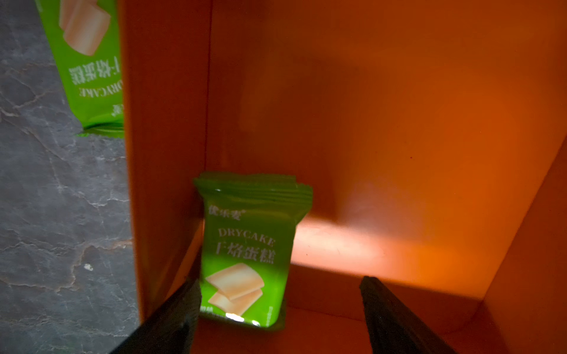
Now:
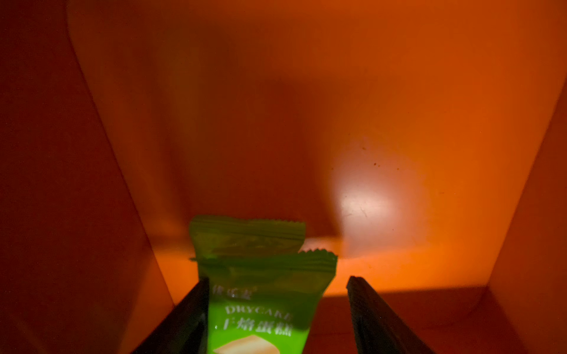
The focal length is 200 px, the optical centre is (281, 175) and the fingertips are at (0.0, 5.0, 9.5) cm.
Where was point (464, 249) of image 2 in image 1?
[468, 257]
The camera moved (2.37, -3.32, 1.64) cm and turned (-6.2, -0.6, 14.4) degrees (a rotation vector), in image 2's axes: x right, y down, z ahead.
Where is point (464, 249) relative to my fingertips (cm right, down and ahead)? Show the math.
Match in image 1: (468, 257)
Lens distortion: small
With the camera's turn undone = (468, 257) rotated by (6.2, 0.6, -14.4) degrees = (479, 186)
Disparity in y = 186 - 249 = -63 px
Pixels from centre = 186 - 175 = 11 px
Depth = (focal length · move down - pixels from centre · move ahead) / disparity = (200 · (-3.32) - 11 · 1.64) / (-63) = (-664 - 18.04) / (-63) = -682.04 / (-63) = 10.8 cm
Right of the camera ≈ 9.9 cm
Down from the camera ≈ 3.7 cm
Offset = (right, down, depth) - fingertips = (9.9, 3.7, 10.8) - (0.0, 5.0, 9.5) = (9.9, -1.3, 1.3) cm
Would the fingertips close on that exact spot? no
